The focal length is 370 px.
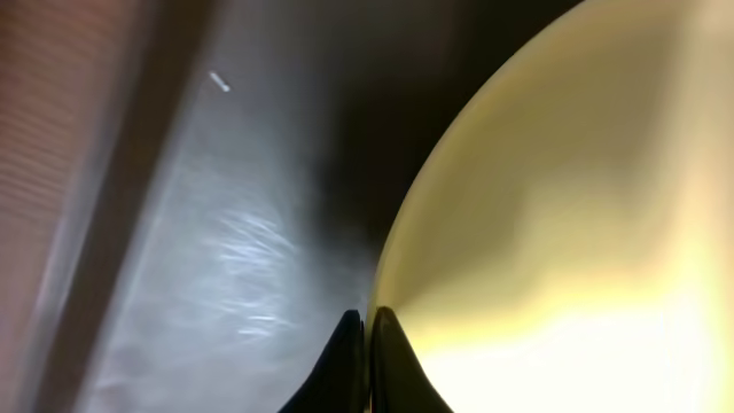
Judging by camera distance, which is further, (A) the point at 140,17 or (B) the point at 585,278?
(B) the point at 585,278

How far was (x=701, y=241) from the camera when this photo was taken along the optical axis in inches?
4.99

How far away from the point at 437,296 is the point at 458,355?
20mm

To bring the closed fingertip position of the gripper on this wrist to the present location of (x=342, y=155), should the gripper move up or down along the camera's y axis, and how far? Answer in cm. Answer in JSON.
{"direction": "up", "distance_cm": 5.0}

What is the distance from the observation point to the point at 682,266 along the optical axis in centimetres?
12.8

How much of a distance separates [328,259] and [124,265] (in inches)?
2.54

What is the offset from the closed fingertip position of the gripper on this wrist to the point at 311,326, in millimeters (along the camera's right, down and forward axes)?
(-18, 6, 31)

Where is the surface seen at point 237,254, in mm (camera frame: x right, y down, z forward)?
(-40, 16, 118)

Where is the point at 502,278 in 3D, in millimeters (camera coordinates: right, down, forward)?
(43, 23, 115)

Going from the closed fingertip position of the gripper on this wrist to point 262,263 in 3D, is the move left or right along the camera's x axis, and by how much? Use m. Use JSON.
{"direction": "left", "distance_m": 0.032}

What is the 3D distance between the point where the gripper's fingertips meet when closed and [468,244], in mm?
42

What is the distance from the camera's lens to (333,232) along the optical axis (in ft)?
0.386

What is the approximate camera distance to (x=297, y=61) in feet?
0.340

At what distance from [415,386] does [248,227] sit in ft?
0.241

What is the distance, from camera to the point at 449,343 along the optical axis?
11.1cm

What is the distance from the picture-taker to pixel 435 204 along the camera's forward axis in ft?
0.353

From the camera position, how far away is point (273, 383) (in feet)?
0.432

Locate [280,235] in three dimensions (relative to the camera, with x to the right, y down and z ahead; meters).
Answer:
(-0.026, 0.010, 0.117)

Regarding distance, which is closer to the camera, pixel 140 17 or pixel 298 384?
pixel 140 17

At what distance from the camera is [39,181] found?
0.356 ft

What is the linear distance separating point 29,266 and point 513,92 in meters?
0.157

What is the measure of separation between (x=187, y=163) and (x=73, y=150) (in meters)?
0.032

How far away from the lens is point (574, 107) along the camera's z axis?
0.111 m

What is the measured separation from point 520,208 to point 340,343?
0.069 meters
